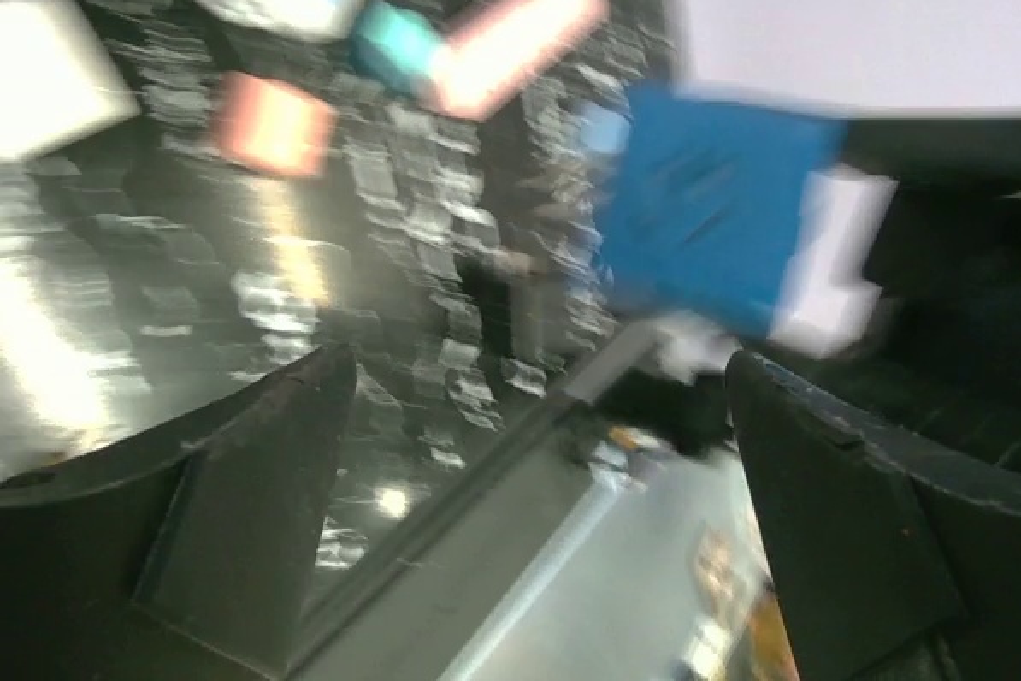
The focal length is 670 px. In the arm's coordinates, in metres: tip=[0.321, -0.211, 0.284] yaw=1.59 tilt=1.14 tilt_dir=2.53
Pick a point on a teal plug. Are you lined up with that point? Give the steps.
Teal plug: at (397, 47)
Spot straight below the gripper: (94, 294)
Offset right in the picture ~ 0.157 m
Offset up in the picture ~ 0.149 m
Picture right, in the arm's axes = (cos(yaw), sin(yaw)) = (cos(1.59), sin(1.59)) = (-0.019, 1.000)
Picture up, in the arm's axes = (-sin(yaw), cos(yaw)) = (-1.000, -0.019)
Move = offset right * picture right + offset up * picture up = 0.157 * (-0.019, 1.000) + 0.149 * (-1.000, -0.019) = (-0.152, 0.154) m
Target = tip + move = (0.321, -0.211) + (-0.152, 0.154) = (0.169, -0.057) m
Length of the move = sqrt((-0.152)**2 + 0.154**2) = 0.216 m
Lined up (within 0.02 m)? 0.216 >= 0.02, so no
